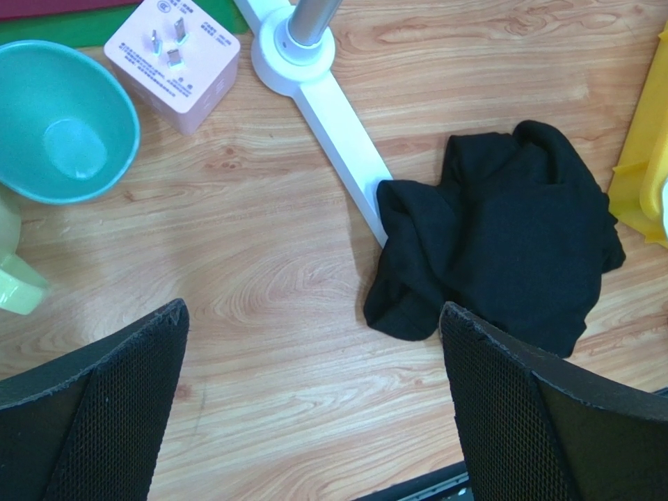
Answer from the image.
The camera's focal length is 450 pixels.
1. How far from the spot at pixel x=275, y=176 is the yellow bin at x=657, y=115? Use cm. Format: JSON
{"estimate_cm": 34.3}
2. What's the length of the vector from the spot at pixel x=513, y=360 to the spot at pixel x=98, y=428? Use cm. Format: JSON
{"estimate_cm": 8.6}
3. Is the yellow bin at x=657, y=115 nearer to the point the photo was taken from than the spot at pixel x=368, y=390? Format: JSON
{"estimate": false}
